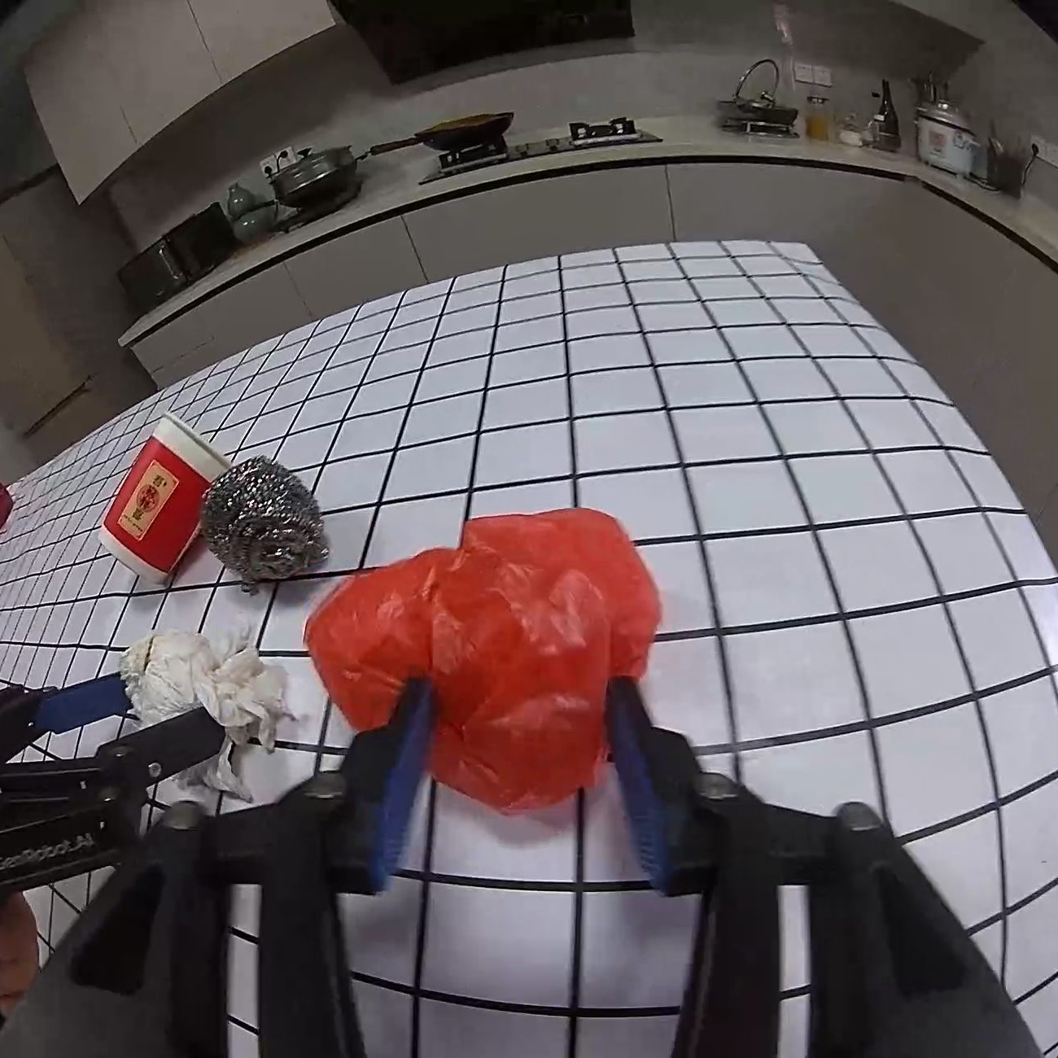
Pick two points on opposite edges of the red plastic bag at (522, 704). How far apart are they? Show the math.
Real size ≈ 6.7 cm
Endpoints: (447, 548), (566, 796)
Apparent size = √((566 - 447)² + (796 - 548)²) = 275 px
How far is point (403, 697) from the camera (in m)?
0.10
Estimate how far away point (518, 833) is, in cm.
12.8
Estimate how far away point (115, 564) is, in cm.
26.9
